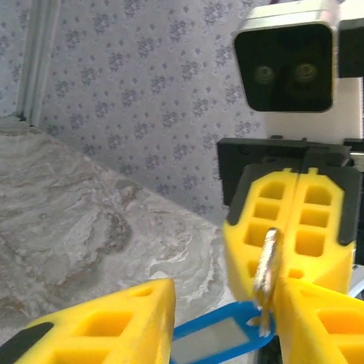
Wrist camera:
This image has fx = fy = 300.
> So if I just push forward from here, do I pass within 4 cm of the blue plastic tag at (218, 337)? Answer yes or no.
Yes
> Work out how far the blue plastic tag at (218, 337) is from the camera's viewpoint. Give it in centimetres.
About 10.4 cm.
